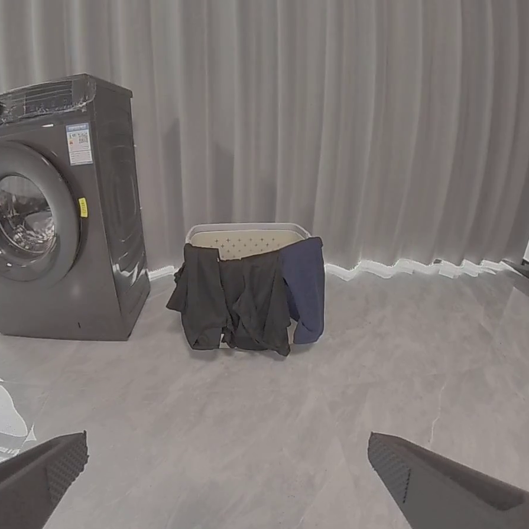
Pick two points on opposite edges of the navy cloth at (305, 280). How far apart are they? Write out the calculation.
Physical span ~ 28.8 cm
Edges: (299, 241), (316, 340)
Span in pixels = sqrt((316 - 299)**2 + (340 - 241)**2) = 100 px
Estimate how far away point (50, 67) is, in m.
1.045
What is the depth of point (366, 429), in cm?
68.4
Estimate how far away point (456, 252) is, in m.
1.439
